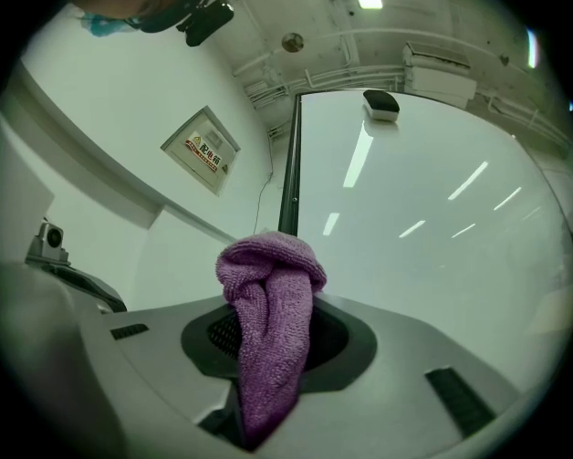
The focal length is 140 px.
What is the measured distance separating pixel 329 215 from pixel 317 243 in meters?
0.03

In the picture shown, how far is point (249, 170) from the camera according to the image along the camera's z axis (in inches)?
46.76

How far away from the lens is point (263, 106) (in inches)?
51.71

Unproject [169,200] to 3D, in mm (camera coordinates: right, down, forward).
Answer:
(-574, -139, 540)

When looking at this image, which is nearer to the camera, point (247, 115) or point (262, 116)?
point (247, 115)

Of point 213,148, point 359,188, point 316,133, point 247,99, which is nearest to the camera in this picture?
point 359,188

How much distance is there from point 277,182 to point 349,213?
135.5 cm

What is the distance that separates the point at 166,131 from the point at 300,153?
824 mm

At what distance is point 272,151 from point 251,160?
1.836ft

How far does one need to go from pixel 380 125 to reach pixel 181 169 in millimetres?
847

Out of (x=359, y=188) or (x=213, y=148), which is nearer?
(x=359, y=188)

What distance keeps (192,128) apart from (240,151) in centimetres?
46.2

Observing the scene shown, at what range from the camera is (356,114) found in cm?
21.5

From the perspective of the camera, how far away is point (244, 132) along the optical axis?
1143mm

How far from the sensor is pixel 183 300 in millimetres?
603

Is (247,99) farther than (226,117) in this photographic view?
Yes

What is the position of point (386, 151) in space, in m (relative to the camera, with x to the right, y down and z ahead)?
(0.145, -0.111, 0.157)

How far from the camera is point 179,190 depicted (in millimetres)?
582

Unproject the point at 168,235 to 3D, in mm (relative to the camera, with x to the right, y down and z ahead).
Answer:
(-601, 39, 570)

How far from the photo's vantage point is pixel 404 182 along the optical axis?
5.20 inches

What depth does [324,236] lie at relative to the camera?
0.420 ft

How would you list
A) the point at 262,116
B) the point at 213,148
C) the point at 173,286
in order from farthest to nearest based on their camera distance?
the point at 262,116 > the point at 213,148 > the point at 173,286

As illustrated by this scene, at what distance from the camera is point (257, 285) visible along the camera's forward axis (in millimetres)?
72
